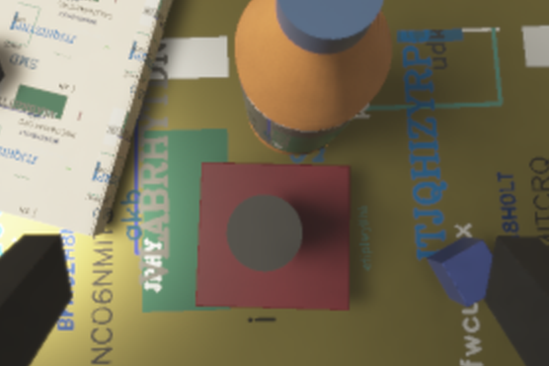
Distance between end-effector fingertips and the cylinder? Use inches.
4.3 in
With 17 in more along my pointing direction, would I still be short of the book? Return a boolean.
False
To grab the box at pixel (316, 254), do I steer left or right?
Right
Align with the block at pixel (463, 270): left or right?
Right
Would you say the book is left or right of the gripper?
Left
